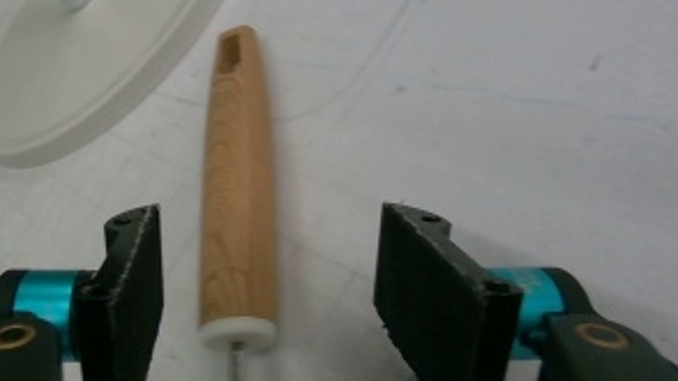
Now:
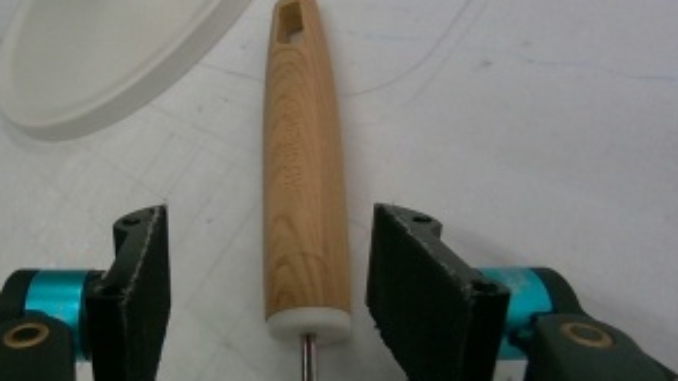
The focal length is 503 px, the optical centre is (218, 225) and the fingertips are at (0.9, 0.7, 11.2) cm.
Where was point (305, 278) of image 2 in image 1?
[232, 290]
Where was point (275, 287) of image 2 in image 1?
[206, 300]
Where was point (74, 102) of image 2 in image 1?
[41, 130]
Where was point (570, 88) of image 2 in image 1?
[470, 111]
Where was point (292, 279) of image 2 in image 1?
[220, 292]
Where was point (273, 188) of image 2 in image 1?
[207, 208]
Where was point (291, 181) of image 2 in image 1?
[223, 202]
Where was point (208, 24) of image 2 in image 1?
[161, 55]
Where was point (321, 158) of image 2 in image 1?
[251, 179]
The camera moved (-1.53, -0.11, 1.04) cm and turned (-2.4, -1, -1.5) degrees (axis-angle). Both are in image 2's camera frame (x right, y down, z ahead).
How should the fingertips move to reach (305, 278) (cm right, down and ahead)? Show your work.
Match in image 1: (232, 290)
Lens distortion: small
Without the rotation = (232, 290) rotated by (2.4, 1, 1.5) degrees = (239, 269)
Shift in x = 239 - 305 = -66 px
Pixels from centre = 239 - 218 = 21 px
Depth = (focal length * move right - pixels from centre * move ahead) / shift = (503 * (-1.53) - 21 * 1.04) / (-66) = (-769.59 - 21.84) / (-66) = -791.43 / (-66) = 12.0 cm
Right of the camera = (x - centre x) * depth / focal length = (305 - 218) * 12.0 / 503 = 2.1 cm
Down from the camera = (y - centre y) * depth / focal length = (278 - 225) * 12.0 / 503 = 1.3 cm
From the fingertips = (right, down, depth) - fingertips = (2.1, 1.3, 12.0) - (0.9, 0.7, 11.2) = (1.2, 0.6, 0.8) cm
If I closed now, would that point be between the fingertips? maybe
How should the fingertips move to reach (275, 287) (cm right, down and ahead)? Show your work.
Match in image 1: (206, 300)
Lens distortion: small
Without the rotation = (206, 300) rotated by (2.4, 1, 1.5) degrees = (213, 278)
Shift in x = 213 - 275 = -62 px
Pixels from centre = 213 - 218 = -5 px
Depth = (focal length * move right - pixels from centre * move ahead) / shift = (503 * (-1.53) - (-5) * 1.04) / (-62) = (-769.59 - (-5.2)) / (-62) = -764.39 / (-62) = 12.3 cm
Right of the camera = (x - centre x) * depth / focal length = (275 - 218) * 12.3 / 503 = 1.4 cm
Down from the camera = (y - centre y) * depth / focal length = (287 - 225) * 12.3 / 503 = 1.5 cm
From the fingertips = (right, down, depth) - fingertips = (1.4, 1.5, 12.3) - (0.9, 0.7, 11.2) = (0.5, 0.8, 1.1) cm
If I closed now, would that point be between the fingertips? maybe
